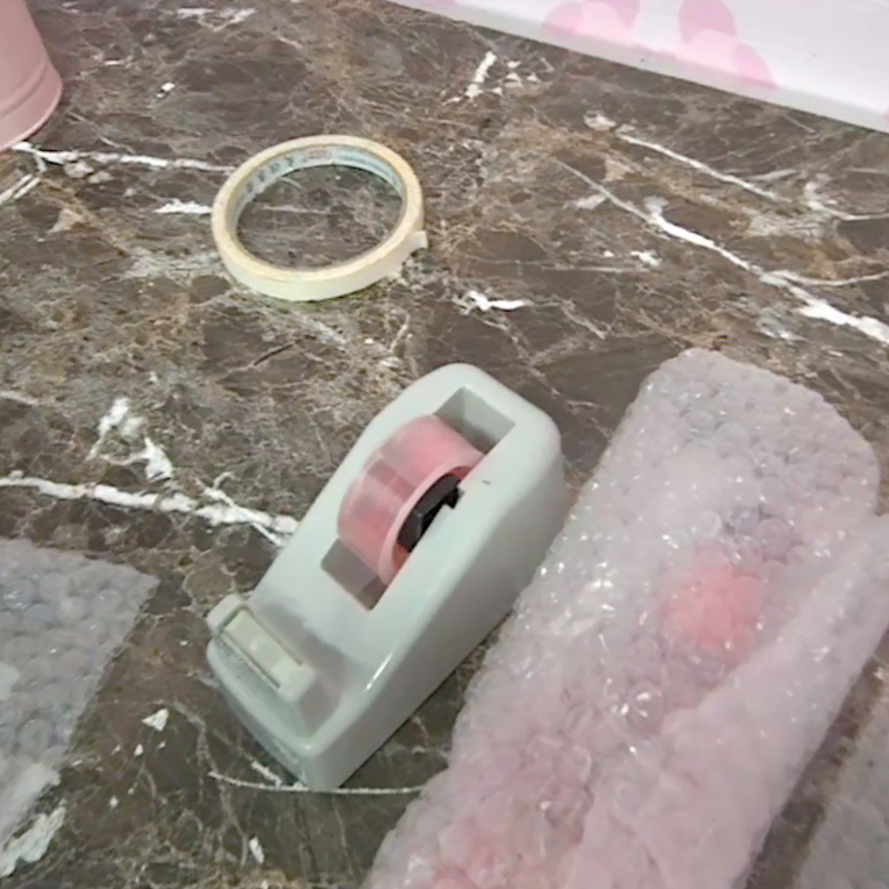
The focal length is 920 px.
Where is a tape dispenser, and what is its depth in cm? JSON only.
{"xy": [417, 550], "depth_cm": 26.1}
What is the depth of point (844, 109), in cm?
44.8
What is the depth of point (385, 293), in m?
0.383
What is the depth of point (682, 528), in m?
0.235
